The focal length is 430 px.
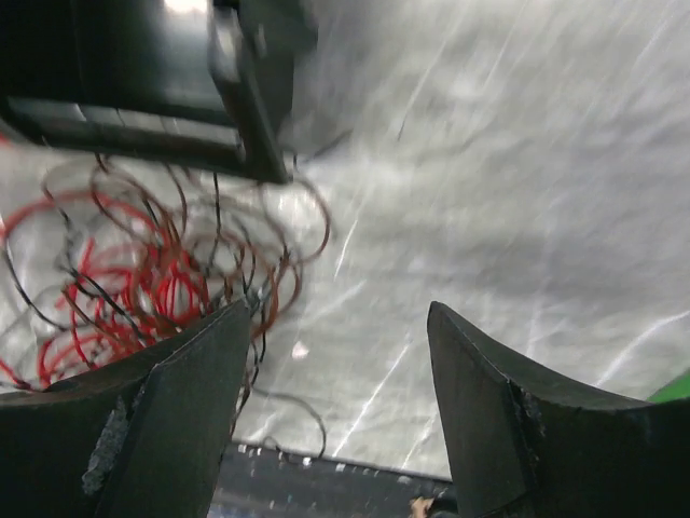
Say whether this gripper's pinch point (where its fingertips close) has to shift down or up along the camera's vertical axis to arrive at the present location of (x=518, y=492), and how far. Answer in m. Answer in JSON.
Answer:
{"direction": "down", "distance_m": 0.020}

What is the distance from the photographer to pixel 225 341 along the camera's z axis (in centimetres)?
11.9

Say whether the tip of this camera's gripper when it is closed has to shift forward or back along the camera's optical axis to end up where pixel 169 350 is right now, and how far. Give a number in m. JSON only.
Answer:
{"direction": "back", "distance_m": 0.053}

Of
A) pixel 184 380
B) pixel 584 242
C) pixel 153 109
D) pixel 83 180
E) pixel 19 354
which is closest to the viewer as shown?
pixel 184 380

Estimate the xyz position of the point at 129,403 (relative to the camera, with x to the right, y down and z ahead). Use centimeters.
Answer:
(-3.7, 2.4, 7.0)

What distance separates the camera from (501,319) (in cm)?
20.2

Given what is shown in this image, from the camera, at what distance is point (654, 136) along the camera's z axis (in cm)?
16.4

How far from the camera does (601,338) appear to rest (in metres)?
0.197

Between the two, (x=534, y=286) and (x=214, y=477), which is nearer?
(x=214, y=477)

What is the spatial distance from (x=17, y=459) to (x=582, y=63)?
194mm

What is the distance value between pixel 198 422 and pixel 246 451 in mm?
185

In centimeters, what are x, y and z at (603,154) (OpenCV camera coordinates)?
(10.1, -4.1, 16.9)

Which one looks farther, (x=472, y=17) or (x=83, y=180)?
(x=83, y=180)

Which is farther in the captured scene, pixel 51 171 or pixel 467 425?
pixel 51 171

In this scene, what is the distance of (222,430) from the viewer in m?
0.117

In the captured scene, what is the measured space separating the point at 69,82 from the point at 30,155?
86 millimetres

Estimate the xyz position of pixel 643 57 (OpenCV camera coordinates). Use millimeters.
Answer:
(107, -74, 155)

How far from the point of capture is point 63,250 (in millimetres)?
232

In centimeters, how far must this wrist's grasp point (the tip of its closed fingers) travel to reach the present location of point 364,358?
8.3

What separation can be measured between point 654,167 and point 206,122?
17.3cm

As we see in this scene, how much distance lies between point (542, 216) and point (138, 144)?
0.166 meters

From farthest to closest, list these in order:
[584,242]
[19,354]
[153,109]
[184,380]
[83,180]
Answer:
[19,354], [83,180], [584,242], [153,109], [184,380]

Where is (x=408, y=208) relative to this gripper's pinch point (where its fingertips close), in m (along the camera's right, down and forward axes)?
(0.030, -0.040, 0.042)

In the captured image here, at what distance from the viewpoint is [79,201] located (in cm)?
21.9

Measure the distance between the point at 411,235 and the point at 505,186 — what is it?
4.6 centimetres

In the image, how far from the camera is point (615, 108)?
163mm

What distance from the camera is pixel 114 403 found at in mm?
66
